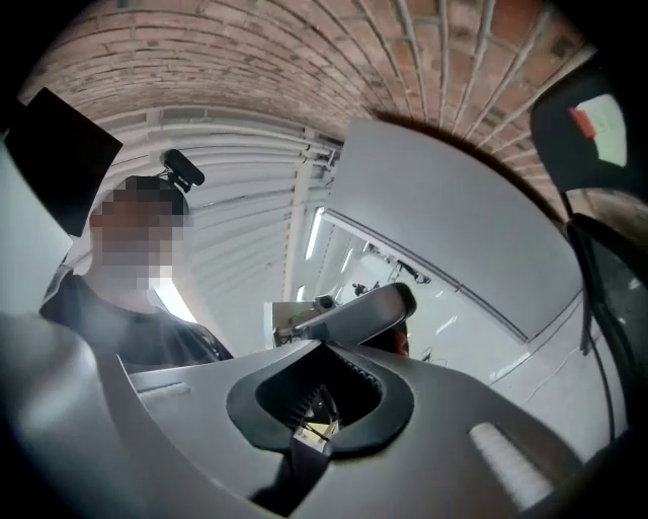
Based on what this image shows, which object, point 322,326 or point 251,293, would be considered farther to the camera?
point 251,293

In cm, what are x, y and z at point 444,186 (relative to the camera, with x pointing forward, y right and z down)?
(49.3, 48.8, -31.8)

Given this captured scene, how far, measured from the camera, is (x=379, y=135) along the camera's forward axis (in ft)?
1.774

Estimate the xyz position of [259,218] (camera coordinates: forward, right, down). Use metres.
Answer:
(2.098, -0.963, -0.666)

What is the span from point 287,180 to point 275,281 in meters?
2.008

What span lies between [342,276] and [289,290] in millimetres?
2123

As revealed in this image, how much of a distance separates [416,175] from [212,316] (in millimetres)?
2988

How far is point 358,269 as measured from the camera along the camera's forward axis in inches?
186.46

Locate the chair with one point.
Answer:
[597, 133]

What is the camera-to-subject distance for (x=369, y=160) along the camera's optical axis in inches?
24.33

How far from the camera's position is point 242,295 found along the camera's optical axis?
252.7 cm

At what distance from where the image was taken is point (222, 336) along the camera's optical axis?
2.459 meters

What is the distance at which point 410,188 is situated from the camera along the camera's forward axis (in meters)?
0.575

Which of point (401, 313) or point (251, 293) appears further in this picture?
point (251, 293)

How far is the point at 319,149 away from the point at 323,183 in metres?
1.037

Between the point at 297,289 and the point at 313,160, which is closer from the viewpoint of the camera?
the point at 313,160

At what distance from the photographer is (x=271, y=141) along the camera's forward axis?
1193 millimetres

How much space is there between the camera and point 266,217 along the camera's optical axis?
2.194 m
